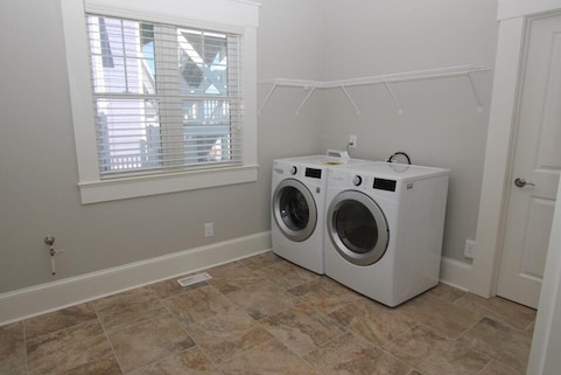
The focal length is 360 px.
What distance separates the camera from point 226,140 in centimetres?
309

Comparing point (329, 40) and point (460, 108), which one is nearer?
point (460, 108)

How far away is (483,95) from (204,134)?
207 cm

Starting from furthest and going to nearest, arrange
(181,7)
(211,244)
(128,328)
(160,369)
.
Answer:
(211,244)
(181,7)
(128,328)
(160,369)

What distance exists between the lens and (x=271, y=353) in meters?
2.01

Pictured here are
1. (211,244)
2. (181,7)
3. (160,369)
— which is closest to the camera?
(160,369)

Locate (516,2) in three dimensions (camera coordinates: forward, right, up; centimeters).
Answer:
(237, 147, 116)

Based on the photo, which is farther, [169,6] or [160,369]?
[169,6]

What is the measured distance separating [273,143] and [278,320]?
1.65m

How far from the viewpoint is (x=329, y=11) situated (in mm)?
3485

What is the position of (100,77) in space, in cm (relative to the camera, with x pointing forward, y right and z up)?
(235, -124, 75)

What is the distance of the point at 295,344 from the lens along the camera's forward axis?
210cm

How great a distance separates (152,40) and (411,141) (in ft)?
7.12

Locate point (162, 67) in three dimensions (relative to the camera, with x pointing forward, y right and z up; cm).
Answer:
(260, -89, 90)

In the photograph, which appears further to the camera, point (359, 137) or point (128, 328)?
point (359, 137)

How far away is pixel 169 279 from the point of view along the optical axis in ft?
9.29

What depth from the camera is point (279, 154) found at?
341 centimetres

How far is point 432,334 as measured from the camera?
2.24 metres

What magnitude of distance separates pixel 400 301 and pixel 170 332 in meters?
1.56

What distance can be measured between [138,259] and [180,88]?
4.53 ft

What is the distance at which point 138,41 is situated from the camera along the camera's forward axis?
248cm

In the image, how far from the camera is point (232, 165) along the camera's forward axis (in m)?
3.14

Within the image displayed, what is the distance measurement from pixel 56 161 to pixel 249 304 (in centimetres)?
163
